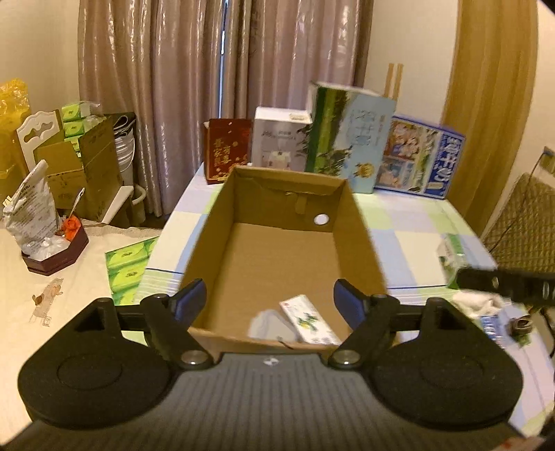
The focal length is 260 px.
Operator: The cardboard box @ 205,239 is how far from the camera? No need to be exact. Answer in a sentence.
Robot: The cardboard box @ 205,239 appears at a camera distance of 12 inches.
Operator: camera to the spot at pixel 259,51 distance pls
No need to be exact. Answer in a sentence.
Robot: The z-distance from the camera to the spot at pixel 259,51 is 48 inches.
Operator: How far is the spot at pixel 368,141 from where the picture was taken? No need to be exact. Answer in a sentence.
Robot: The camera is separated from the spot at pixel 368,141 by 23 inches.
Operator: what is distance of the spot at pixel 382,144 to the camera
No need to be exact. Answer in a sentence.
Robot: The distance from the camera to the spot at pixel 382,144 is 24 inches.
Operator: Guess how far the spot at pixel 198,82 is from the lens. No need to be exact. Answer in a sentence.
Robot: The spot at pixel 198,82 lies at roughly 51 inches from the camera.
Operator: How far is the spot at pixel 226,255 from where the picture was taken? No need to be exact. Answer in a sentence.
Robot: From the lens, the spot at pixel 226,255 is about 18 inches away.
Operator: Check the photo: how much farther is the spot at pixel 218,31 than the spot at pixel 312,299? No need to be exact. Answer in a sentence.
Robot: The spot at pixel 218,31 is farther from the camera than the spot at pixel 312,299 by 29 inches.
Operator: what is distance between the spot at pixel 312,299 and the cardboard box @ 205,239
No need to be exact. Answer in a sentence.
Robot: A straight line from the spot at pixel 312,299 to the cardboard box @ 205,239 would be 8 inches long.
